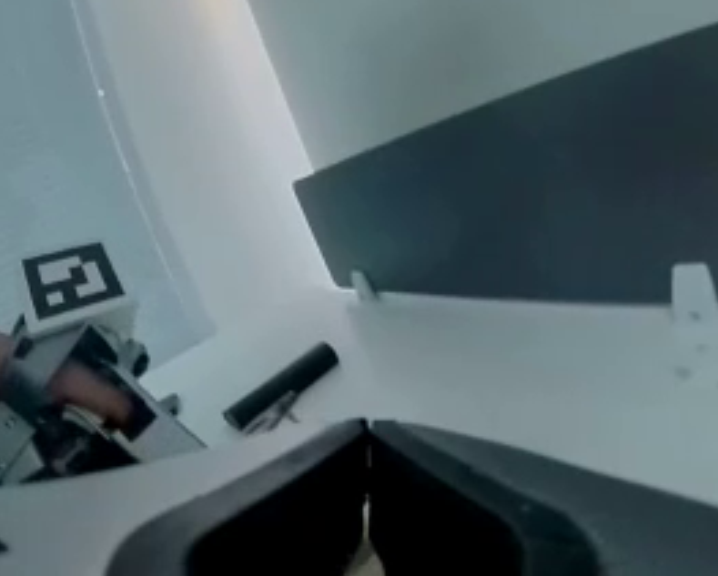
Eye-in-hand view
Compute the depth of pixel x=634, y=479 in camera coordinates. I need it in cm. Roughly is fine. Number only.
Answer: 24
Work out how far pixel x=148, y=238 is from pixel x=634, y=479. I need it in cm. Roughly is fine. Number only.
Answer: 98
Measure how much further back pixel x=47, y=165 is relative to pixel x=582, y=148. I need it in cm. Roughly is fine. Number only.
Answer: 44
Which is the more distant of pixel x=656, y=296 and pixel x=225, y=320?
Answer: pixel x=225, y=320
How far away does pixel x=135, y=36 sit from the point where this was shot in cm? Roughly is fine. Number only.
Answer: 81
